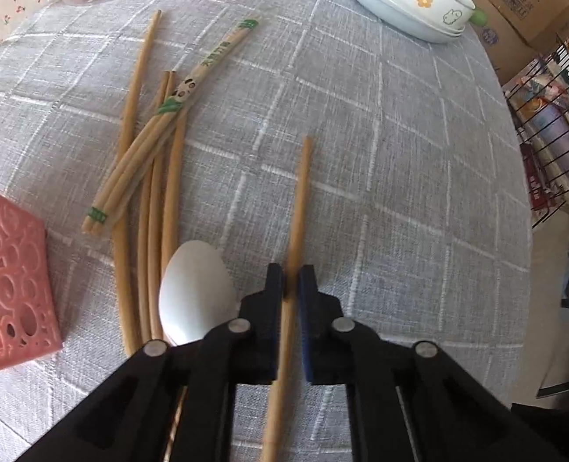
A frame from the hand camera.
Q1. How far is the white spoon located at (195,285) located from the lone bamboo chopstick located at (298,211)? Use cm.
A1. 6cm

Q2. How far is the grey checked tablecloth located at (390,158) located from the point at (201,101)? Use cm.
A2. 12cm

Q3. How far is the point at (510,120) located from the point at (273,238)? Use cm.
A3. 35cm

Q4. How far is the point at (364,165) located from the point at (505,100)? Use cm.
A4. 30cm

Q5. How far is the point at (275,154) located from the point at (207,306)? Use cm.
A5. 9cm

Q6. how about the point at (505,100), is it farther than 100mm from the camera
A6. Yep

